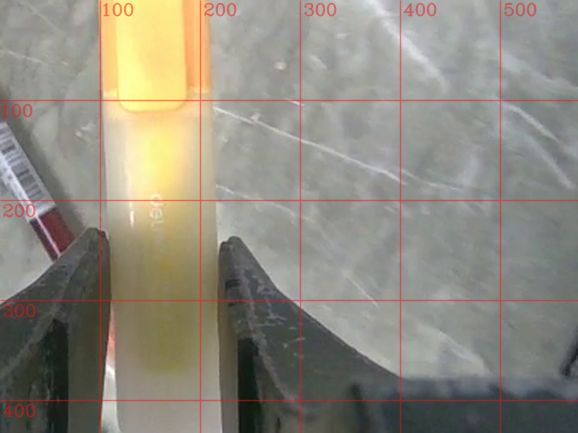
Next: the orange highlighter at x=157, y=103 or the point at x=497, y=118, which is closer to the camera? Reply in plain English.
the orange highlighter at x=157, y=103

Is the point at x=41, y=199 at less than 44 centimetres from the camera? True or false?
true

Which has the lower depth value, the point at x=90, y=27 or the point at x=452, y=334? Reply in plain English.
The point at x=90, y=27, it seems.

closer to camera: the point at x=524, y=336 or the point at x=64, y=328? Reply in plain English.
The point at x=64, y=328 is closer.

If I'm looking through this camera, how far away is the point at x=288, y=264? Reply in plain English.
Somewhere near 21.9 centimetres.

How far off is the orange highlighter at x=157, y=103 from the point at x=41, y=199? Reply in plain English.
Approximately 8.5 centimetres.

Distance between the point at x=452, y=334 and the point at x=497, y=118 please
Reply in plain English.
Straight line: 7.3 centimetres.

